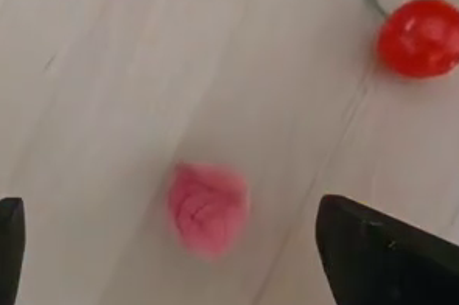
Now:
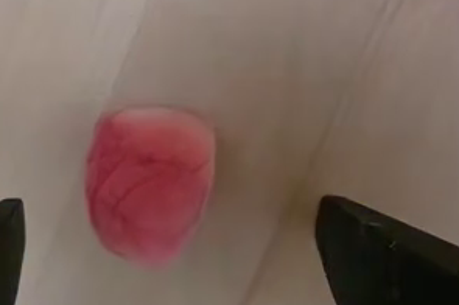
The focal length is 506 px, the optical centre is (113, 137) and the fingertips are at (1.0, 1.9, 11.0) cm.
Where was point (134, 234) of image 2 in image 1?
[205, 233]
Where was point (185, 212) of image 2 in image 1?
[231, 224]
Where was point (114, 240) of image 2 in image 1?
[191, 237]
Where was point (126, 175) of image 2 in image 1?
[199, 196]
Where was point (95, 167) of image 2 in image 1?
[177, 191]
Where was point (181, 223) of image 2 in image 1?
[232, 229]
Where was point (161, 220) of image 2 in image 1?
[221, 225]
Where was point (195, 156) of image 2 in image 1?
[239, 188]
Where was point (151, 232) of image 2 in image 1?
[215, 233]
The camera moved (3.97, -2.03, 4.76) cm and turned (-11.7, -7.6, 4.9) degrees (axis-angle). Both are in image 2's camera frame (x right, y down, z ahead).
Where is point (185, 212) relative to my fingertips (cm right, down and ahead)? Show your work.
Match in image 1: (231, 224)
Lens distortion: small
With the camera's turn undone = (231, 224) rotated by (11.7, 7.6, -4.9) degrees = (306, 108)
Parallax in x = 306 - 185 = 121 px
Pixels from centre = 306 - 113 = 193 px
Depth = (focal length × move right - pixels from centre × move ahead) / parallax = (506 × 3.97 - 193 × 4.76) / 121 = (2008.82 - 918.68) / 121 = 1090.14 / 121 = 9.0 cm
Right of the camera = (x - centre x) × depth / focal length = (185 - 113) × 9.0 / 506 = 1.3 cm
Down from the camera = (y - centre y) × depth / focal length = (212 - 137) × 9.0 / 506 = 1.3 cm
Offset = (right, down, depth) - fingertips = (1.3, 1.3, 9.0) - (1.0, 1.9, 11.0) = (0.3, -0.6, -2.0) cm
Is that point where the fingertips would close? maybe
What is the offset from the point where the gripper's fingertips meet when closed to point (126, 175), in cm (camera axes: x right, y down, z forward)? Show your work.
Match in image 1: (199, 196)
Lens distortion: small
With the camera's turn undone = (199, 196) rotated by (11.7, 7.6, -4.9) degrees = (270, 82)
Parallax in x = 270 - 126 = 144 px
Pixels from centre = 270 - 113 = 157 px
Depth = (focal length × move right - pixels from centre × move ahead) / parallax = (506 × 3.97 - 157 × 4.76) / 144 = (2008.82 - 747.32) / 144 = 1261.5 / 144 = 8.8 cm
Right of the camera = (x - centre x) × depth / focal length = (126 - 113) × 8.8 / 506 = 0.2 cm
Down from the camera = (y - centre y) × depth / focal length = (175 - 137) × 8.8 / 506 = 0.7 cm
Offset = (right, down, depth) - fingertips = (0.2, 0.7, 8.8) - (1.0, 1.9, 11.0) = (-0.8, -1.2, -2.2) cm
Is that point where the fingertips would close? no
